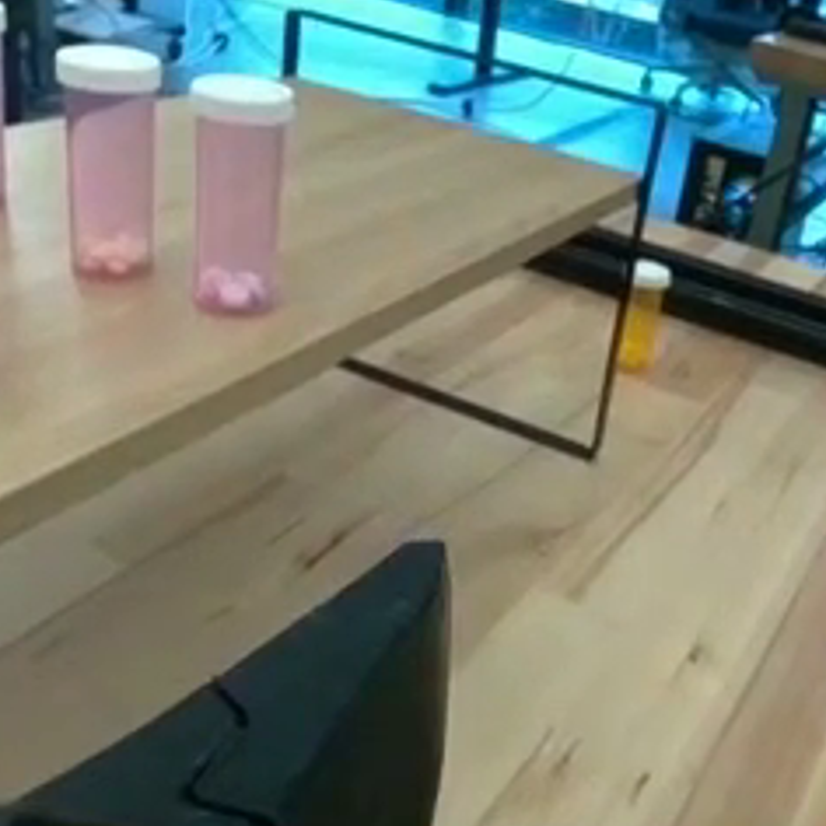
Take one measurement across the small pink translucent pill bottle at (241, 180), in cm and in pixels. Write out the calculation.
Physical size: about 6.4 cm
Edge pixels: (241, 78), (241, 313)
Size in pixels = 313 - 78 = 235 px
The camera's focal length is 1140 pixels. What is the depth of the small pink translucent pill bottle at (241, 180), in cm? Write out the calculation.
Distance from the camera = focal length * physical size / size in pixels = 1140 * 6.4 / 235 = 31.0 cm
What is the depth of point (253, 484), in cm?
50.6
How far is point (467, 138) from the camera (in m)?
0.53
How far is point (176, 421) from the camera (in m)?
0.27
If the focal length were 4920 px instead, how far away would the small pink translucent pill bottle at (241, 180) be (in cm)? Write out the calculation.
Distance from the camera = focal length * physical size / size in pixels = 4920 * 6.4 / 235 = 134.0 cm
